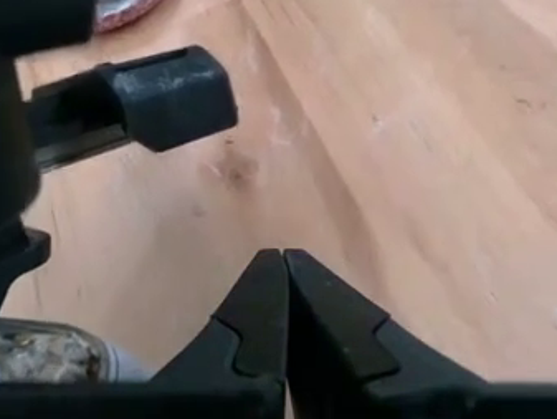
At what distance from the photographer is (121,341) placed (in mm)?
158

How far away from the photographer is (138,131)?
0.349ft

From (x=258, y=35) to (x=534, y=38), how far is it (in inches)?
3.83

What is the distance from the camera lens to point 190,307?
0.160 m

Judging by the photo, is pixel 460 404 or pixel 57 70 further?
pixel 57 70

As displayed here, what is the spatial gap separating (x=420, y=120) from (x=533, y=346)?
0.075m

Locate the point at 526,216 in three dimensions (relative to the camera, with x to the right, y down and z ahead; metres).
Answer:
(0.069, 0.002, 0.157)

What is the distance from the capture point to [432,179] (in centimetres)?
16.7

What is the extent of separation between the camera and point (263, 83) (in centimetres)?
19.7

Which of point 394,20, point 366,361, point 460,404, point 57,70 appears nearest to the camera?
point 460,404

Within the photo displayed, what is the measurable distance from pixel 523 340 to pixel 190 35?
6.33 inches

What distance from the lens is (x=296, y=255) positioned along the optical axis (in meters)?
0.103

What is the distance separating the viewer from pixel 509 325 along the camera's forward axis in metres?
0.144

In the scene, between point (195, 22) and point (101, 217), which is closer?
point (101, 217)

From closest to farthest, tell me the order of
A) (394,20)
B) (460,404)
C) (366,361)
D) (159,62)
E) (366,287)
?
1. (460,404)
2. (366,361)
3. (159,62)
4. (366,287)
5. (394,20)

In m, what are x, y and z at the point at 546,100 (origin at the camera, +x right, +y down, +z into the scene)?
(0.083, -0.034, 0.173)

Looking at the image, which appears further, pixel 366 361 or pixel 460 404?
pixel 366 361

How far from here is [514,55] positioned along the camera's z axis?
0.602ft

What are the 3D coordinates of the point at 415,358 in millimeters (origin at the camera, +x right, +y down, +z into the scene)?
(16, 18, 66)

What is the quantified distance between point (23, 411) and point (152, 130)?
8.0 cm

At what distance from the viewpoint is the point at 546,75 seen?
6.99 inches

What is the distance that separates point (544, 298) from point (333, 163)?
7.0 cm
